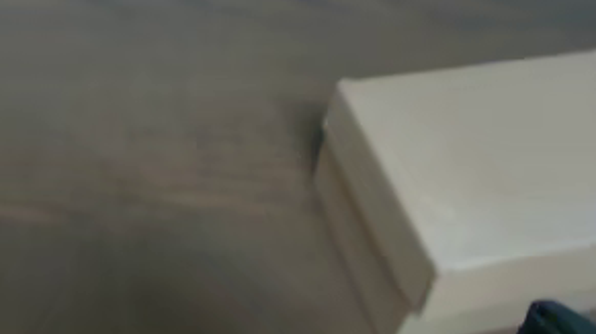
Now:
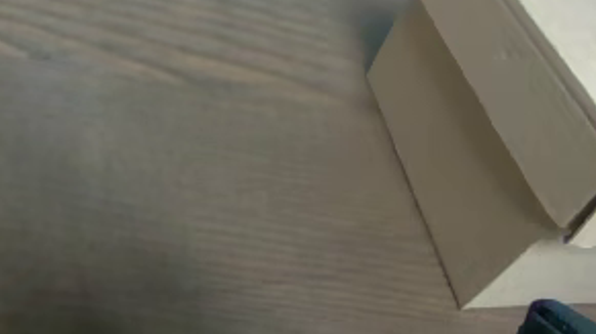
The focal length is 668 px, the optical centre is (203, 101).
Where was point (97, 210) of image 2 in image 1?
[129, 328]
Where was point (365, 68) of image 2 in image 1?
[311, 175]
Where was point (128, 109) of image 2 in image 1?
[141, 247]
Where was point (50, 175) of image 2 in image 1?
[95, 308]
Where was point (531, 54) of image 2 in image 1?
[385, 193]
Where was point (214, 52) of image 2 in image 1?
[197, 185]
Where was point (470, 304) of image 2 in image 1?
out of view
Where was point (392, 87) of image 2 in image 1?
[328, 192]
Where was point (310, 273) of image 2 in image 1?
out of view
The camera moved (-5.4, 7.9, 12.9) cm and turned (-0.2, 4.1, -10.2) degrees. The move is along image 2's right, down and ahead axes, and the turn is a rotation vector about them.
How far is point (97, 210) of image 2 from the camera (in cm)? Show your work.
Same point in image 1: (129, 328)
Lens distortion: small
Corrected for the turn = (129, 328) rotated by (0.2, -4.1, 10.2) degrees = (41, 307)
Disparity in y = 307 - 210 = 97 px
Pixels from centre = 307 - 101 = 206 px
Depth = (focal length * move down - pixels from centre * move ahead) / disparity = (668 * 7.9 - 206 * 12.9) / 97 = (5277.2 - 2657.4) / 97 = 2619.8 / 97 = 27.0 cm
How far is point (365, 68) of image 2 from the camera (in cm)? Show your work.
Same point in image 1: (311, 175)
Lens distortion: small
Corrected for the turn = (311, 175) rotated by (0.2, -4.1, 10.2) degrees = (248, 186)
Disparity in y = 186 - 68 = 118 px
Pixels from centre = 186 - 101 = 85 px
Depth = (focal length * move down - pixels from centre * move ahead) / disparity = (668 * 7.9 - 85 * 12.9) / 118 = (5277.2 - 1096.5) / 118 = 4180.7 / 118 = 35.4 cm
